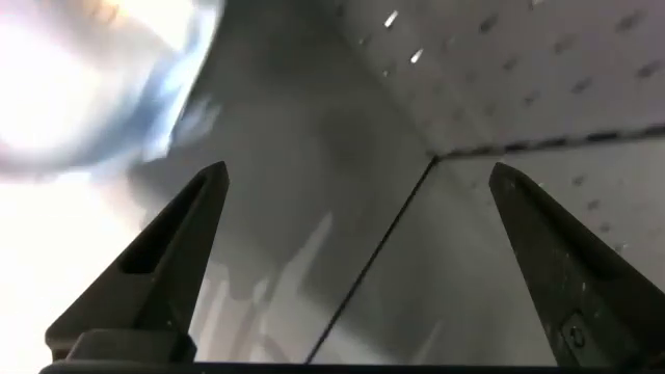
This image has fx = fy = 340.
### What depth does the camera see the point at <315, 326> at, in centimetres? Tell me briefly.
The point at <315, 326> has a depth from the camera of 22.2 centimetres.

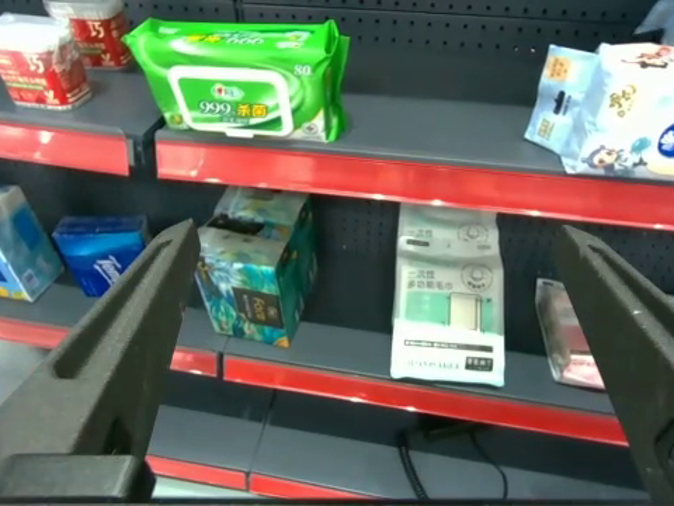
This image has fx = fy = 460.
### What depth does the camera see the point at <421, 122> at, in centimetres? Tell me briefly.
The point at <421, 122> has a depth from the camera of 51.1 centimetres.

